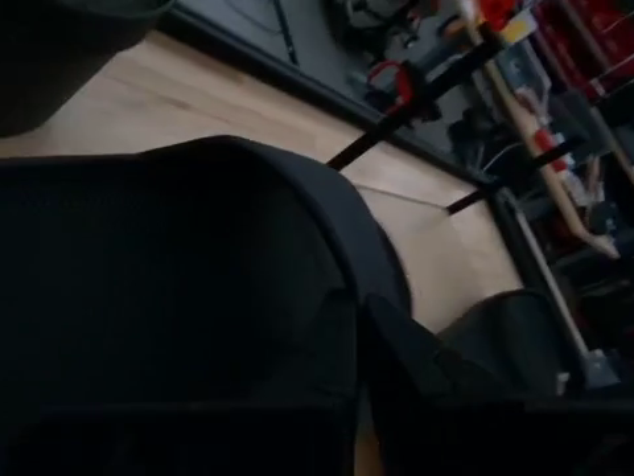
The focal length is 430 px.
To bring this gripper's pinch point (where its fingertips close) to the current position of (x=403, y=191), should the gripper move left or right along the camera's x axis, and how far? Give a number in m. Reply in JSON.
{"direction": "right", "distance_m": 0.092}

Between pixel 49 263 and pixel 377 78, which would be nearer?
pixel 49 263

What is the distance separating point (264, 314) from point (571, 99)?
9.610ft

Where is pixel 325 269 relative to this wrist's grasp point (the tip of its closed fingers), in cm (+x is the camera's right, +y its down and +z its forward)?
(-0.8, -1.1, 2.2)

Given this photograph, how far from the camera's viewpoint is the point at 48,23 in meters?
0.140

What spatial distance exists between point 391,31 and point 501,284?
3.096 meters

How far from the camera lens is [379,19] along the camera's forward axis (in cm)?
314.5

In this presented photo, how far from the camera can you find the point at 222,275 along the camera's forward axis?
0.485 ft

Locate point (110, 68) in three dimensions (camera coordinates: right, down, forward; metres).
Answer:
(-0.132, -0.108, 0.272)

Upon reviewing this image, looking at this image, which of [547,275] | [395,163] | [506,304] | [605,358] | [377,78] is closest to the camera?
[506,304]

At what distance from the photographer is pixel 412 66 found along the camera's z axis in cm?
293.9

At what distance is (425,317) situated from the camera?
1.004 ft

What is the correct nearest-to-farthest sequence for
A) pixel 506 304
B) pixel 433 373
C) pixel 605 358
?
pixel 433 373
pixel 506 304
pixel 605 358

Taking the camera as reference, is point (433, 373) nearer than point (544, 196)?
Yes

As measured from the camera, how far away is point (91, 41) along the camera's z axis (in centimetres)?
15.2

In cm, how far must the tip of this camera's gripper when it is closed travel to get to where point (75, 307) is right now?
11.0

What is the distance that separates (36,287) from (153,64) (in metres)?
0.203

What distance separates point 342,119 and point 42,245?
14.63 inches

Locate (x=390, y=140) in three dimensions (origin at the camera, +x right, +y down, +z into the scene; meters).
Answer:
(0.092, -0.122, 0.538)

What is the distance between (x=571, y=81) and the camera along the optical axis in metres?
3.539

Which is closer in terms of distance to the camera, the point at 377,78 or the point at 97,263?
the point at 97,263

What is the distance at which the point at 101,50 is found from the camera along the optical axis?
0.532 ft

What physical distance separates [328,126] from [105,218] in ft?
1.047

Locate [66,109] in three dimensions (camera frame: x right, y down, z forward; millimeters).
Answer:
(-139, -72, 237)

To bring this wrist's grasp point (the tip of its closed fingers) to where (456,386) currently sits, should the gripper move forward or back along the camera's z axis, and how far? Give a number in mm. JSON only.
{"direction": "back", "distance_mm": 49}

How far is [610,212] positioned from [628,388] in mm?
1613

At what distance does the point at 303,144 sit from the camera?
0.397m
